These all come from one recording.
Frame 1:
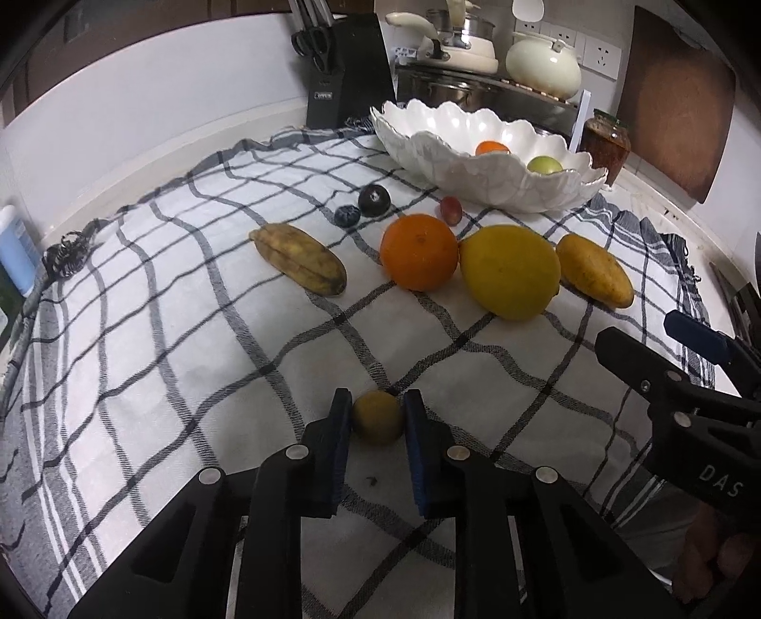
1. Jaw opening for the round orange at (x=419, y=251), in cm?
~4.7 centimeters
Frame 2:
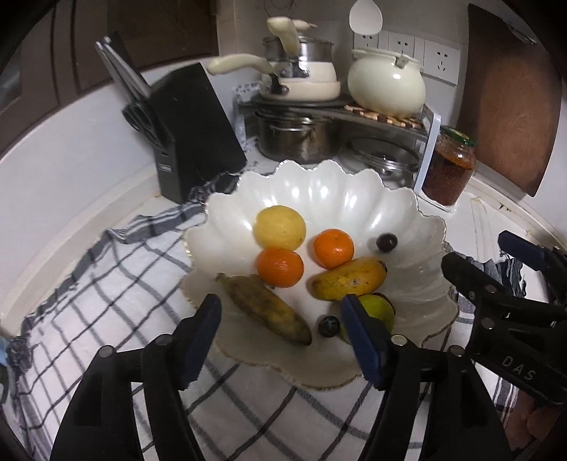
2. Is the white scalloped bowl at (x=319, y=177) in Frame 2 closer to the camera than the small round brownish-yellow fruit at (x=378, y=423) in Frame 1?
no
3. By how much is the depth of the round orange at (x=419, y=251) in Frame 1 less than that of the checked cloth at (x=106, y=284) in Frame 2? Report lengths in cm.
8.1 centimeters
